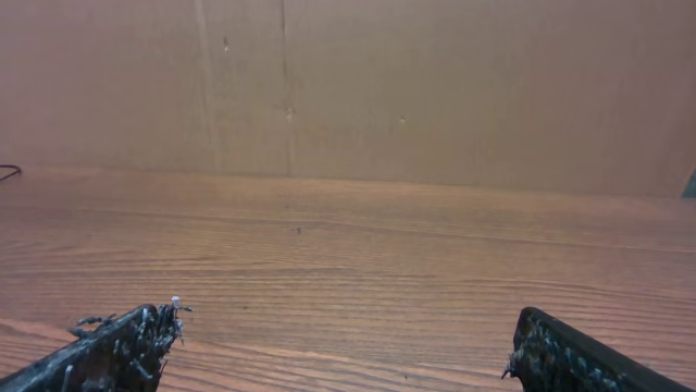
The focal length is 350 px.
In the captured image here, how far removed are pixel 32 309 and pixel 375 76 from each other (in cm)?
51.7

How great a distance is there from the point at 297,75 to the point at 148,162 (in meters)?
0.344

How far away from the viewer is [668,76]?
51.6cm

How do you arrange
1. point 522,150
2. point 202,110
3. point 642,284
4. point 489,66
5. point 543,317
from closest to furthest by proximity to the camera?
1. point 543,317
2. point 642,284
3. point 489,66
4. point 522,150
5. point 202,110

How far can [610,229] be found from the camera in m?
0.482

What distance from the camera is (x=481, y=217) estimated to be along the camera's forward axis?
1.681 feet

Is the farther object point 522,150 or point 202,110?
point 202,110

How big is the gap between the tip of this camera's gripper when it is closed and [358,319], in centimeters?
25.5

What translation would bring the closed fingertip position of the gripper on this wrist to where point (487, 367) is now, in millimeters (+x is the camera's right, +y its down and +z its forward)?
(117, 107, 192)

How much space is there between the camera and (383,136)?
602 mm

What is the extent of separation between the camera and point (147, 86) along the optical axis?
2.020 feet

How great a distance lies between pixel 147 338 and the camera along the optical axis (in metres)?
0.083

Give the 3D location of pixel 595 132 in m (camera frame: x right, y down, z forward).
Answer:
(0.399, -0.098, 0.558)

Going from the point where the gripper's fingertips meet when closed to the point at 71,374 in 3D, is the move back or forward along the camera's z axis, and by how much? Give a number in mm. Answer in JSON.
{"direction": "back", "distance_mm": 34}

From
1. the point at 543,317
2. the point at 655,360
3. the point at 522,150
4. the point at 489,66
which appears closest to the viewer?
the point at 543,317

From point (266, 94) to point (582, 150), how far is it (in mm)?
529

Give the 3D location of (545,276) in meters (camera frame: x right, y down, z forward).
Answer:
(0.223, 0.091, 0.392)

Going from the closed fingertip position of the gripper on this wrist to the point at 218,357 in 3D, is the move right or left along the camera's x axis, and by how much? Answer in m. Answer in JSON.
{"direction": "left", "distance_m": 0.107}

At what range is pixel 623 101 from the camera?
53.6 cm

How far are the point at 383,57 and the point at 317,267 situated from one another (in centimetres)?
34.3

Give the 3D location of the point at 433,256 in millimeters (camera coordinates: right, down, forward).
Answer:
(106, 75, 426)

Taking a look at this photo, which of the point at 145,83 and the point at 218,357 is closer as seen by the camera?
the point at 218,357

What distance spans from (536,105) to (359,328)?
452 mm

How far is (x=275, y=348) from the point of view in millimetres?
306

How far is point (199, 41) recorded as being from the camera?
1.886ft

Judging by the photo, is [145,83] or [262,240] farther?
[145,83]

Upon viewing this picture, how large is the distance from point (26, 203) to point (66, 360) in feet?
2.205
